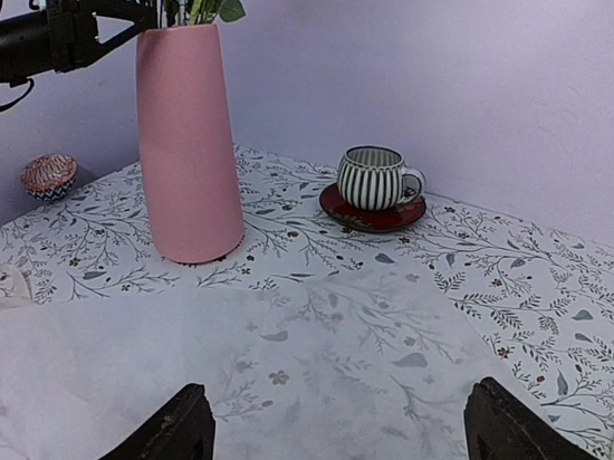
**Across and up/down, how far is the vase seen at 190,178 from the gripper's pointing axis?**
Move the gripper 0.153 m to the left and 0.047 m down.

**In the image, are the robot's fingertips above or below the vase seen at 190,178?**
The robot's fingertips appear below the vase seen at 190,178 in the image.

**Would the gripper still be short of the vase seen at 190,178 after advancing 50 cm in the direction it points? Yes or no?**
no

